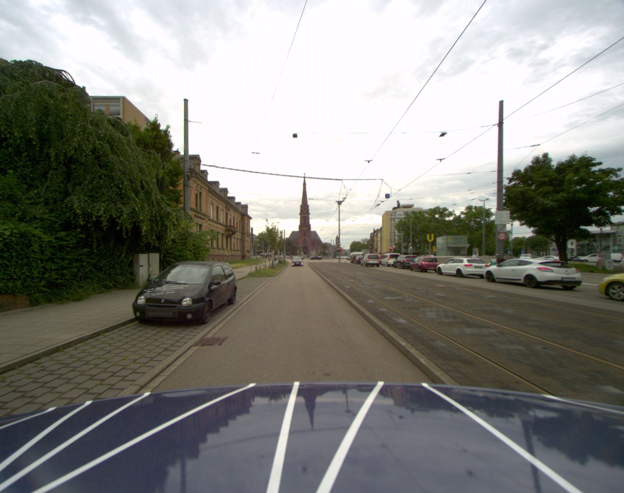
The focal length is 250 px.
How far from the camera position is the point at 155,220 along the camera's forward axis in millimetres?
9465

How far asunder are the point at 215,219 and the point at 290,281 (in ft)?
88.9

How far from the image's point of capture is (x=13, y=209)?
648cm

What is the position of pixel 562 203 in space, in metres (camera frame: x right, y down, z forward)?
(22.34, -3.76, 23.94)

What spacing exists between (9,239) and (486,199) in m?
72.9

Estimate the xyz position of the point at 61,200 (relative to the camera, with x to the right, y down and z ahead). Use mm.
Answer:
(-7648, -1405, 7173)

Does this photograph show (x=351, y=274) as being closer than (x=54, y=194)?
No

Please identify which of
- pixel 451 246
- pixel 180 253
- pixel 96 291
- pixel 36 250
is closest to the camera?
pixel 36 250

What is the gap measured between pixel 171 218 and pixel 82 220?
111 inches

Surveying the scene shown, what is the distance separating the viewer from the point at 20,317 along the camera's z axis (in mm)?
5460

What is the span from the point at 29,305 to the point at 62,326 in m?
2.04

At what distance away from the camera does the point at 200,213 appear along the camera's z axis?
98.0 ft

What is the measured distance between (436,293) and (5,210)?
46.5 ft

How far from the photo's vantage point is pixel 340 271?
23957mm

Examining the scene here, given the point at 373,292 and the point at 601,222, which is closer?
the point at 373,292

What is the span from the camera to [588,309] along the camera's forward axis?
7722 millimetres

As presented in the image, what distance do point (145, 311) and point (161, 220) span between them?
5.95 m

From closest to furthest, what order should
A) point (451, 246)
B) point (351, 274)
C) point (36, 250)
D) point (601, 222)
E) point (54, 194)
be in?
1. point (36, 250)
2. point (54, 194)
3. point (351, 274)
4. point (601, 222)
5. point (451, 246)

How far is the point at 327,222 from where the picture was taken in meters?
29.7

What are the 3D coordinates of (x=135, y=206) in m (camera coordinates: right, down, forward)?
(-6.26, -1.41, 8.49)

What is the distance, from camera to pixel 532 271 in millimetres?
12141

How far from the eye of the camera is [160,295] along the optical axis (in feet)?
17.6

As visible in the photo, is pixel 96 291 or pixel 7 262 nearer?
pixel 7 262
